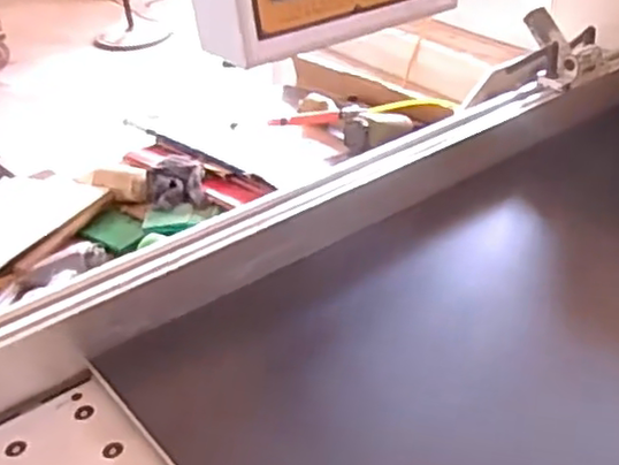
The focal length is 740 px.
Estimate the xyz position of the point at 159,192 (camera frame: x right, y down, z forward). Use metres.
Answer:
(-0.254, -0.069, 1.345)

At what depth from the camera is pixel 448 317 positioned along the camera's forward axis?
39.34 inches

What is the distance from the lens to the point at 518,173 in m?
1.441

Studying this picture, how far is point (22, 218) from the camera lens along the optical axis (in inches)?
54.71

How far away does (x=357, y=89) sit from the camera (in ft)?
5.637

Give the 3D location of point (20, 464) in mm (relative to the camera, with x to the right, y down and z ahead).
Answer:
(-304, 250, 839)

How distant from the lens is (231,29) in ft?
3.398

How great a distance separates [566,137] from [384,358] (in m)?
0.795

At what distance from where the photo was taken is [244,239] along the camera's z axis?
3.569ft

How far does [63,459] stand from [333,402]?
303 millimetres

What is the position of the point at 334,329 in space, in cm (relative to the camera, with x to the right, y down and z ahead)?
(3.7, 13.2, 100.2)

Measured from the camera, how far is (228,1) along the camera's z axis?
1022mm

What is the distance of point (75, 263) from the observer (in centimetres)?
120.8

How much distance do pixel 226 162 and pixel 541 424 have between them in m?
0.765

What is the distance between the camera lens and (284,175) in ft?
4.490
